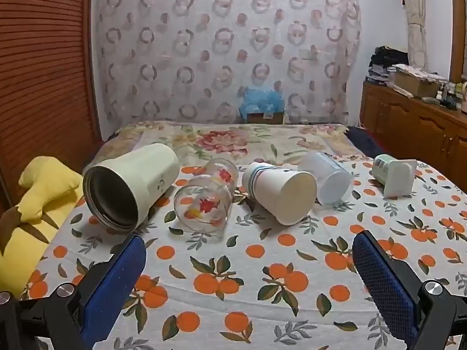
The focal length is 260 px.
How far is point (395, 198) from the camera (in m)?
0.369
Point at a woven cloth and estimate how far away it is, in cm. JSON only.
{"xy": [250, 317], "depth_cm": 19.8}
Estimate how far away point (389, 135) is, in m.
1.889
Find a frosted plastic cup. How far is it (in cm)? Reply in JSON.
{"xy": [328, 177], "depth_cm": 33.6}
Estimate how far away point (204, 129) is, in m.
1.459
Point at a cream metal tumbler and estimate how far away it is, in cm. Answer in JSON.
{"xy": [131, 190], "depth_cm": 25.6}
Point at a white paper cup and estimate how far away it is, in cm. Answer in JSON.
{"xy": [280, 193], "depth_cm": 28.9}
